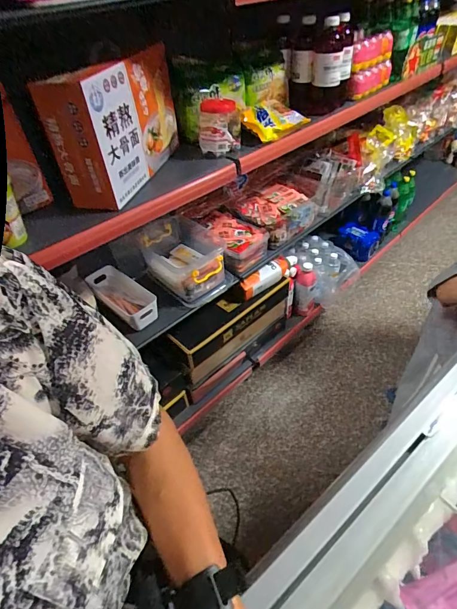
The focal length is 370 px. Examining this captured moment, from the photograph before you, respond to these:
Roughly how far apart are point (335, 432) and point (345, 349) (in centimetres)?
40.5

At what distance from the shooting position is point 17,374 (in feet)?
0.697

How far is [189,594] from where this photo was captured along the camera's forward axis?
0.303m

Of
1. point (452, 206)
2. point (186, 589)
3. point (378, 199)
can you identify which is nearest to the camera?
point (186, 589)

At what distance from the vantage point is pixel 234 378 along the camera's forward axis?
139.3 cm

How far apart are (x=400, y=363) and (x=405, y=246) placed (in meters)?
0.889

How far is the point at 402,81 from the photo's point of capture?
1260 millimetres

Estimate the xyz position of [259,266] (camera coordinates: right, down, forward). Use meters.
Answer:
(0.107, -0.132, 1.269)

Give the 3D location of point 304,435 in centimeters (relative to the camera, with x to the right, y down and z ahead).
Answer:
(28.5, 49.2, 137.9)

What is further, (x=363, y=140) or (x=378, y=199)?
(x=378, y=199)

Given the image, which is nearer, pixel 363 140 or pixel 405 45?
pixel 405 45

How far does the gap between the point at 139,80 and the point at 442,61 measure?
125.8 centimetres

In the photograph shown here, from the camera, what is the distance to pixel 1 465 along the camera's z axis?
185mm

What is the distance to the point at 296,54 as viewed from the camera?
1.025 metres

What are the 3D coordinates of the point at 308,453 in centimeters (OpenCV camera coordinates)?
(29.1, 53.7, 132.4)

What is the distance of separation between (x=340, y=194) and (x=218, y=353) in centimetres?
78.5

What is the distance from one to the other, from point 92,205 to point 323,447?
3.667ft

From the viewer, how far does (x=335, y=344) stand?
5.438 feet

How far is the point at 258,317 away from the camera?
1334 millimetres

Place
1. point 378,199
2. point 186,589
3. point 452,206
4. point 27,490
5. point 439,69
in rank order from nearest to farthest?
point 27,490 < point 186,589 < point 439,69 < point 378,199 < point 452,206

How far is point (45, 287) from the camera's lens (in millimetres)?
221

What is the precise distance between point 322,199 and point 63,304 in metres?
1.292

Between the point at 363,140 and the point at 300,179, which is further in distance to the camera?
the point at 363,140
